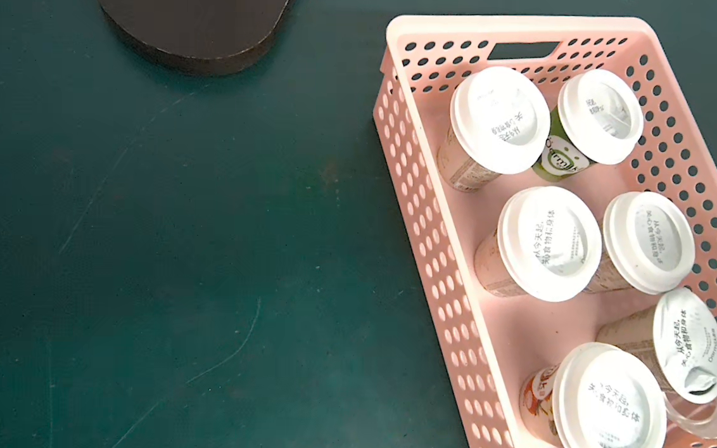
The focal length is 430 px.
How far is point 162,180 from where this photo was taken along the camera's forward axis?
0.983 ft

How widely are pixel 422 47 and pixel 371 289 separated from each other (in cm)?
16.1

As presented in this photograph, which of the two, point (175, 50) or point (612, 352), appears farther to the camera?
point (175, 50)

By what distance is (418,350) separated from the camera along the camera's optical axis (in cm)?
29.3

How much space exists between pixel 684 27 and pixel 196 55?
21.76 inches

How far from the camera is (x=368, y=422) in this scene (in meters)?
0.27

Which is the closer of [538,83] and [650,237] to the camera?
[650,237]

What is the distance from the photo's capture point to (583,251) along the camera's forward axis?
0.26 meters

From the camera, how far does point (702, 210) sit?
30.7 cm

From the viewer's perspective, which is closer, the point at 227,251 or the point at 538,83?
the point at 227,251

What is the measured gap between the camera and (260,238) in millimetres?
299

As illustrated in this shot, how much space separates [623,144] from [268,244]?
262mm

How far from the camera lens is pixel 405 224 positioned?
31.5 cm

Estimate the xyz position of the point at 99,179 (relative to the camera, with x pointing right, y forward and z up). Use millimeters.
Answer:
(-154, 293, 25)

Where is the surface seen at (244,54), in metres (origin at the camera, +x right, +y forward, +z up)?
(-0.077, 0.324, 0.112)

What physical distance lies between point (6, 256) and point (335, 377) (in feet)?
0.63

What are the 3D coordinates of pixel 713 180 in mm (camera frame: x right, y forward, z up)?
(282, 296, 33)

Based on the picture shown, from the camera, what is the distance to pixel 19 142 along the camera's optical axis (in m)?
0.29

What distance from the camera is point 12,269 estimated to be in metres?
0.27

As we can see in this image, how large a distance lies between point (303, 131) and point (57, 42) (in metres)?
0.16

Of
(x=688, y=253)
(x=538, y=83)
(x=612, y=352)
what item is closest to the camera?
(x=612, y=352)

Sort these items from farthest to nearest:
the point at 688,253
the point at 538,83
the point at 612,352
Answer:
the point at 538,83, the point at 688,253, the point at 612,352

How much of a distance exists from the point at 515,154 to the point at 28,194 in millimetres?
293
